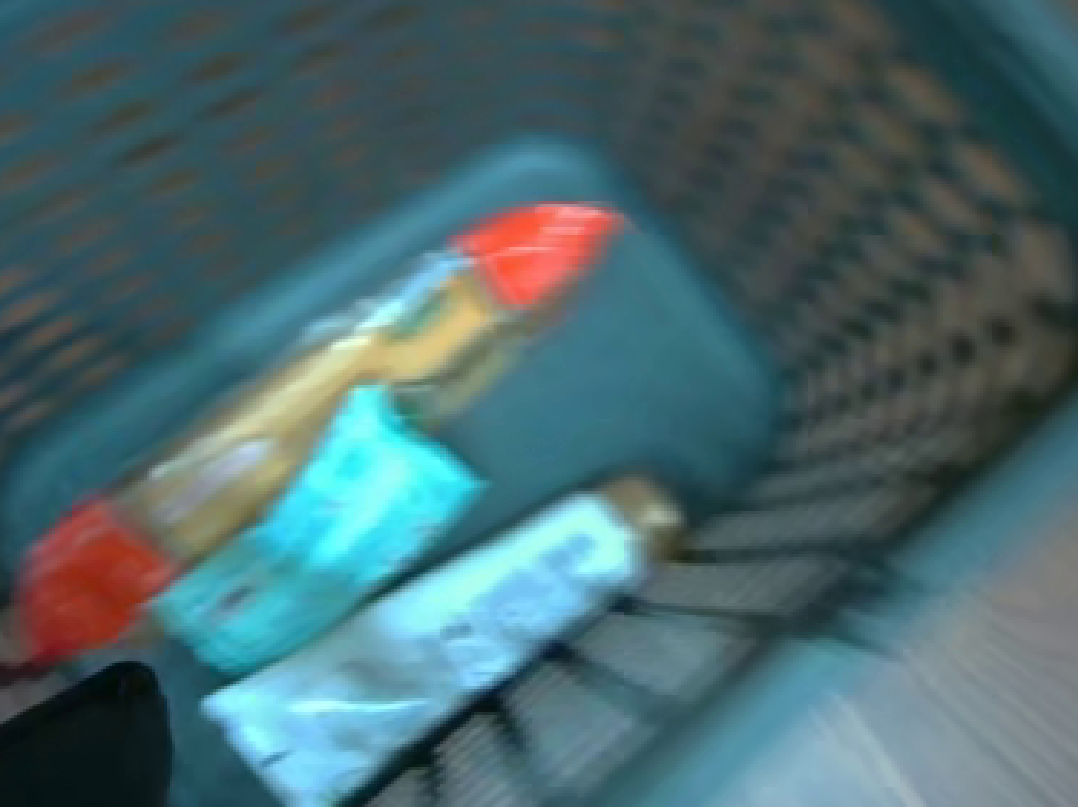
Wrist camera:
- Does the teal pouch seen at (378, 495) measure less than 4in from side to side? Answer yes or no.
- Yes.
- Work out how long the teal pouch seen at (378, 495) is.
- About 5.2in.
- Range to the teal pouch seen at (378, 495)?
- About 16.5in.
